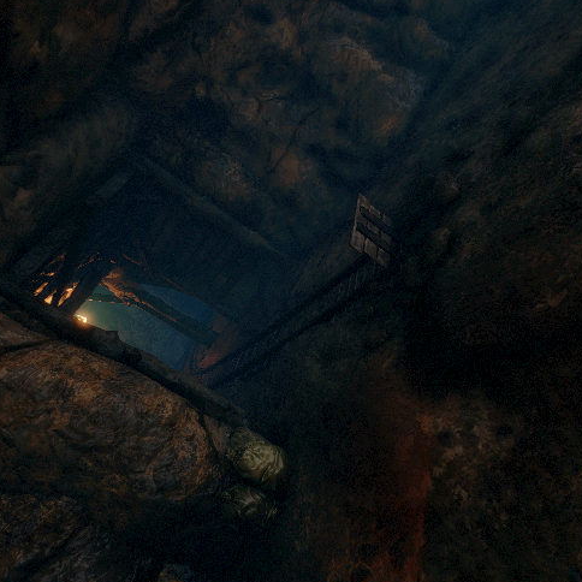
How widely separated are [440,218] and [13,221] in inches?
221

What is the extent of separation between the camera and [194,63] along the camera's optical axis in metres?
7.44

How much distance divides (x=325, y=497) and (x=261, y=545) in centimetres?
111

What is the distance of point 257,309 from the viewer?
9895 millimetres

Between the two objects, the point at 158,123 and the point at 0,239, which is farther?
the point at 158,123

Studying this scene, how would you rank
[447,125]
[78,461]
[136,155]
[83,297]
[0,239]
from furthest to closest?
[83,297] → [136,155] → [447,125] → [0,239] → [78,461]

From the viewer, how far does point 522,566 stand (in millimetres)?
2146

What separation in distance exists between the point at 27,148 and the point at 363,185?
6016 millimetres

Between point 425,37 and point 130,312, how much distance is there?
45.1 feet

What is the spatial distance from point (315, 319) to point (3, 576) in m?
4.74

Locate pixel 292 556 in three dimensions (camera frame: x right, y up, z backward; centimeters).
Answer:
(1, -255, -364)

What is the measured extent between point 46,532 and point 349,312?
4432mm

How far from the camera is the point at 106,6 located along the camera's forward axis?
5.00m

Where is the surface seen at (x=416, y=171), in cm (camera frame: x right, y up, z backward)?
(193, 186, -626)

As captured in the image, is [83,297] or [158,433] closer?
[158,433]

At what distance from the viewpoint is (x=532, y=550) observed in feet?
7.10

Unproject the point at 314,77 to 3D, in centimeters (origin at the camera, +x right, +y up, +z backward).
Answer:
(46, 454, -842)

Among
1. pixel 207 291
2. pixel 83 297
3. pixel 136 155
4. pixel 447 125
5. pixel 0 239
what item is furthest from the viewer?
pixel 207 291

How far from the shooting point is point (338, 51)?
8.20m

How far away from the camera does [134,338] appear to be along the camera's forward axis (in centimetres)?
1551

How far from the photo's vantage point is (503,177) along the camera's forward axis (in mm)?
4087

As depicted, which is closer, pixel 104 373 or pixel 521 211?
pixel 521 211

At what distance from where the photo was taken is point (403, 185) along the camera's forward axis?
642 cm
